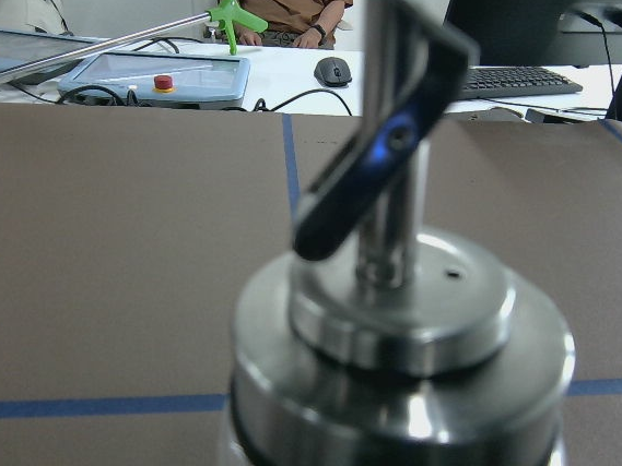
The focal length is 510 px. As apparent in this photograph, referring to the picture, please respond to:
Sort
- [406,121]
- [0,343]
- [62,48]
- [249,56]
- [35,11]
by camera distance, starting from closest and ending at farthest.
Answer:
[406,121]
[0,343]
[62,48]
[249,56]
[35,11]

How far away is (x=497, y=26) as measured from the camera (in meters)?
0.676

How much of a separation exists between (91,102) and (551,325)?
826mm

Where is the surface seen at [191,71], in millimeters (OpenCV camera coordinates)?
(-215, -292, 919)

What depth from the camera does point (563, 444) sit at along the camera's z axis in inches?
9.78

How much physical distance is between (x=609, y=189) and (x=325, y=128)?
0.298 metres

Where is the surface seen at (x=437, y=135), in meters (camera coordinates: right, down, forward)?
(0.144, -0.111, 0.574)

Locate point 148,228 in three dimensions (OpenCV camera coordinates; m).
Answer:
(-0.122, -0.003, 0.380)

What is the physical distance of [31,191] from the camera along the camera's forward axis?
410 mm

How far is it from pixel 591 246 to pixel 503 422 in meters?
0.343

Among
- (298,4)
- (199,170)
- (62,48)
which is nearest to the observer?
(199,170)

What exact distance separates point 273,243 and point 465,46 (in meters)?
0.277

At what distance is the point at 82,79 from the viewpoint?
84.2 centimetres

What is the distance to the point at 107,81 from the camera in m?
0.841

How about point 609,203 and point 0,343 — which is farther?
point 609,203

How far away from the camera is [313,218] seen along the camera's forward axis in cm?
12.7

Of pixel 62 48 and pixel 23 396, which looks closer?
pixel 23 396

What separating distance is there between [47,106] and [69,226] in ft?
0.811

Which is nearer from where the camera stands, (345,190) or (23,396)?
(345,190)

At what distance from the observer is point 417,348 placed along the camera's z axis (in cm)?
12.2

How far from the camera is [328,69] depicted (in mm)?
1013

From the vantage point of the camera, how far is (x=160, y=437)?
240 millimetres

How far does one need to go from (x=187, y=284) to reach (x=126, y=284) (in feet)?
0.126
